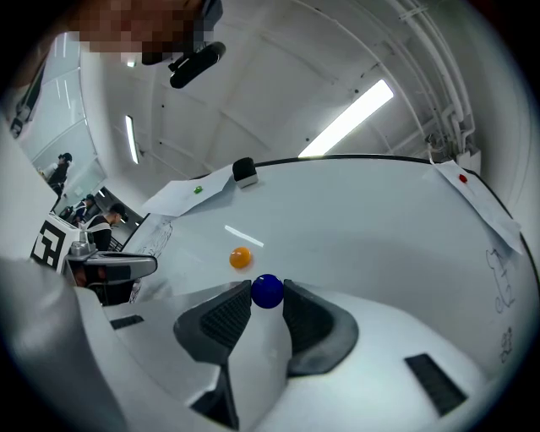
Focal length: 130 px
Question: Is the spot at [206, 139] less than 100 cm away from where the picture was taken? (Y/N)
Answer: N

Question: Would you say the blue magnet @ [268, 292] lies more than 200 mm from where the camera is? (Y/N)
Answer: N

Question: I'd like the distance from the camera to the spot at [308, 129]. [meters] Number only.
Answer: 1.849

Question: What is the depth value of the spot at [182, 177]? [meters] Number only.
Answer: 3.532

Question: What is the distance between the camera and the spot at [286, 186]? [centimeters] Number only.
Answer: 25.4

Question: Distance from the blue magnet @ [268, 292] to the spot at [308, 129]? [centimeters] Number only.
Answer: 239.0

